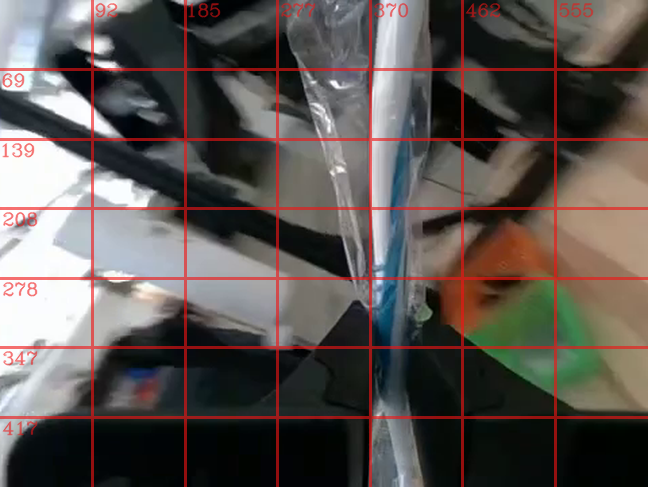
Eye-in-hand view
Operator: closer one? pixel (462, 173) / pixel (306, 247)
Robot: pixel (306, 247)
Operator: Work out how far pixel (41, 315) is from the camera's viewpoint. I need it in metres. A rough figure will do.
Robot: 4.65 m
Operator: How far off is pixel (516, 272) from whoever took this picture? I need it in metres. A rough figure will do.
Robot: 0.58 m
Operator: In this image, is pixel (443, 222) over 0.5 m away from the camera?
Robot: yes
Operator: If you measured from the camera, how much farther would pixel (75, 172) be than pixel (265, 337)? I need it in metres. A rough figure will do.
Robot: 1.91 m
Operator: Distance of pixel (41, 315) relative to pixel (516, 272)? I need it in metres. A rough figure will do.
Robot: 5.20 m
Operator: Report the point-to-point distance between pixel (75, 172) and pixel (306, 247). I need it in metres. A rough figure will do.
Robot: 3.90 m
